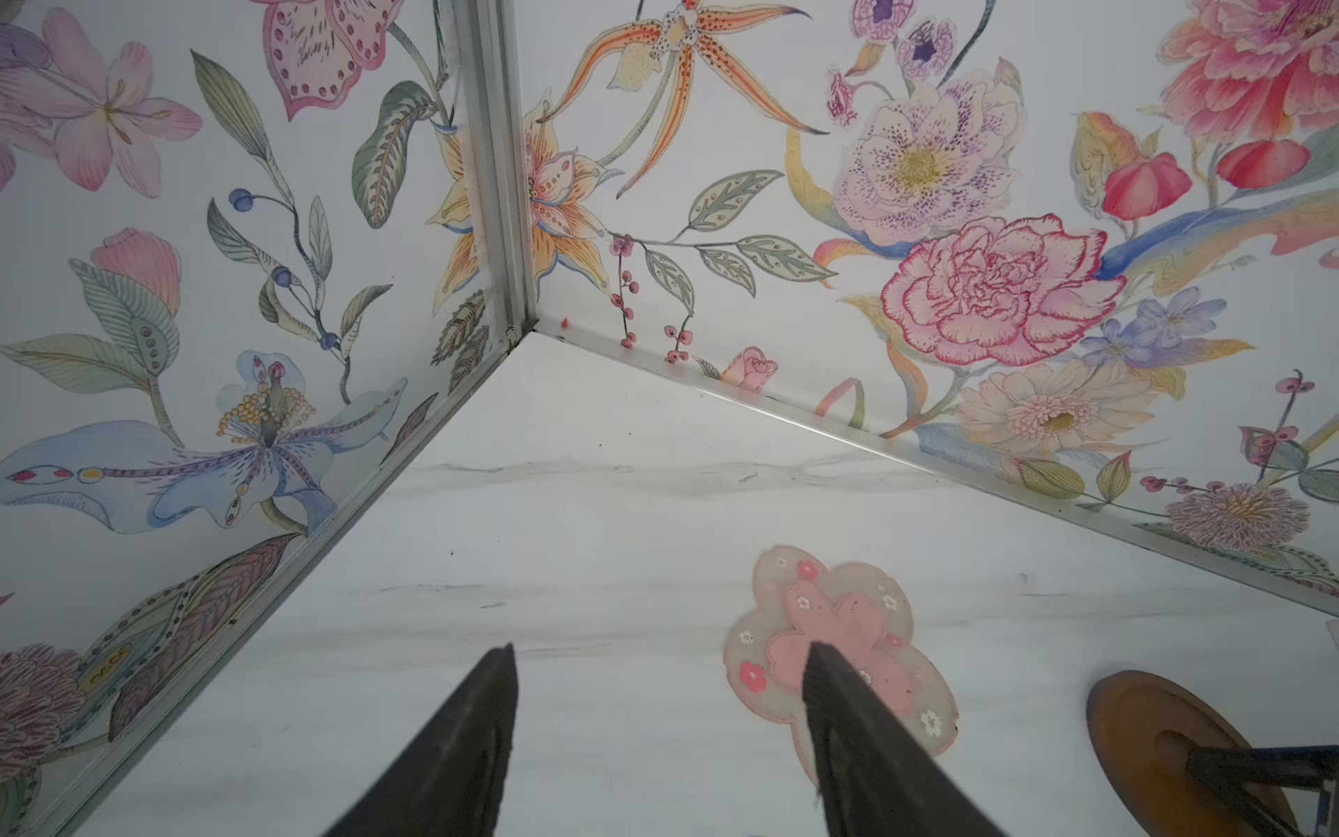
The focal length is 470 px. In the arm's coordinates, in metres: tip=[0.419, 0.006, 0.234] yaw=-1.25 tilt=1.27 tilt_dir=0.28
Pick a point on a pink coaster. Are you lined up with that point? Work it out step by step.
Pink coaster: pixel (844, 605)
Going straight down, the gripper lands at: (606, 828)
Error right in the picture ≈ 0.166 m
Error up in the picture ≈ 0.120 m
Picture right, in the arm's axes = (cos(yaw), sin(yaw)) = (cos(-1.25), sin(-1.25)) = (0.315, -0.949)
Picture up, in the arm's axes = (-sin(yaw), cos(yaw)) = (0.949, 0.315)
Move = error right × picture right + error up × picture up = 0.166 × (0.315, -0.949) + 0.120 × (0.949, 0.315) = (0.166, -0.120) m
New position = tip + move = (0.419, 0.006) + (0.166, -0.120) = (0.585, -0.114) m
Distance to move = √(0.166² + (-0.120)²) = 0.205 m
Lined up (within 0.02 m)? 0.205 ≥ 0.02, so no
